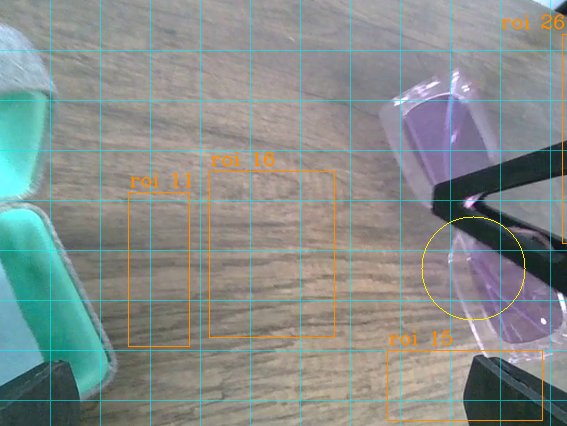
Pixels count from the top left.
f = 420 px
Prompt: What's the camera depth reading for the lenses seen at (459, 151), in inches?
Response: 8 inches

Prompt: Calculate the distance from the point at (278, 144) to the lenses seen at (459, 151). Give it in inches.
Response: 4 inches

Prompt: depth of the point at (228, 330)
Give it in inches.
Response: 7 inches

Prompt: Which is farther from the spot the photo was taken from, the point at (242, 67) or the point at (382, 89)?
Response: the point at (382, 89)

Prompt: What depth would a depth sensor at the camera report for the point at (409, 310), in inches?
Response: 9 inches

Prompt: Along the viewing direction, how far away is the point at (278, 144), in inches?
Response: 9 inches

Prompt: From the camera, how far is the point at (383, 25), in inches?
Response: 14 inches

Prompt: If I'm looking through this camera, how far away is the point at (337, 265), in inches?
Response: 8 inches

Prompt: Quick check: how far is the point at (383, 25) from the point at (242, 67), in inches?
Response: 6 inches

